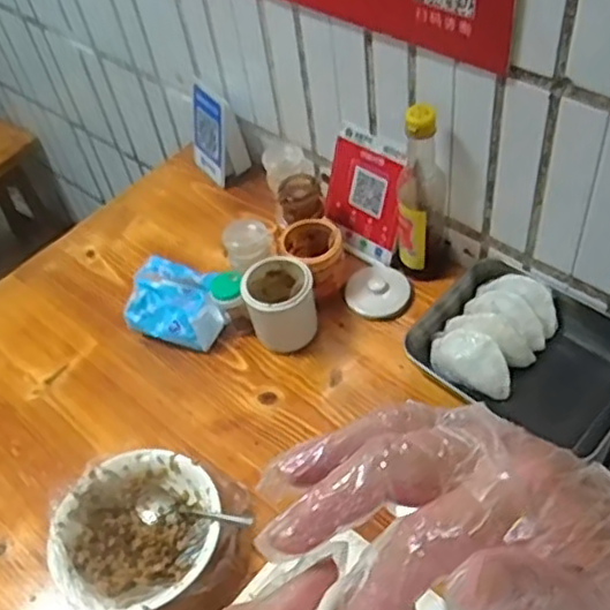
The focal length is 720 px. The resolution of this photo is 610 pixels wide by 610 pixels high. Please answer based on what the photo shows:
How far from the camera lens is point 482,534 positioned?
22.5 cm

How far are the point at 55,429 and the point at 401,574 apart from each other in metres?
0.737

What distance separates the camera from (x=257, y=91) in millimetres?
1050

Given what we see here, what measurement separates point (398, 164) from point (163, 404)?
0.420 metres

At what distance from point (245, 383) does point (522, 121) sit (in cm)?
44.8

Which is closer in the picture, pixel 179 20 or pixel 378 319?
pixel 378 319

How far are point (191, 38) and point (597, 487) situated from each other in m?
0.974

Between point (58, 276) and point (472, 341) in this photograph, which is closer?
point (472, 341)

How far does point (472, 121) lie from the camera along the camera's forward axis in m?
0.795

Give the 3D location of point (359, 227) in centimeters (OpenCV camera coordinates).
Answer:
(7.6, -10.7, 99.0)

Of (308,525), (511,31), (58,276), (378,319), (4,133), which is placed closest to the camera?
(308,525)

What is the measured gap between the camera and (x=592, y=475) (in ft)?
0.824

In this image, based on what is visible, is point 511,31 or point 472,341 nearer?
point 511,31

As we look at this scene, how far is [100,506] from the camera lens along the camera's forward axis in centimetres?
76.4

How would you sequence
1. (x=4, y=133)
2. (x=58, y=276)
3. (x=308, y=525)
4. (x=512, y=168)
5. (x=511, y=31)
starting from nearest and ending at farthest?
(x=308, y=525) → (x=511, y=31) → (x=512, y=168) → (x=58, y=276) → (x=4, y=133)

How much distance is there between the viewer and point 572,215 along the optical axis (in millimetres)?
786

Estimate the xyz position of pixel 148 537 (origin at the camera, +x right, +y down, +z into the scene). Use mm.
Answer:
(-162, 241, 746)

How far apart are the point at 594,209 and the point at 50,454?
68.4 cm

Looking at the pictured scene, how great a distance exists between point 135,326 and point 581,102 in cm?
60.2

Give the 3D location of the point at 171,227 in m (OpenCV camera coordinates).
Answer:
(-0.200, -0.116, 1.089)

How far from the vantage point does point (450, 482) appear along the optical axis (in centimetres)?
24.7

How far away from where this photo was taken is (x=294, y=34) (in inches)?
35.65

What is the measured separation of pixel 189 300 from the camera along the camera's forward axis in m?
0.922
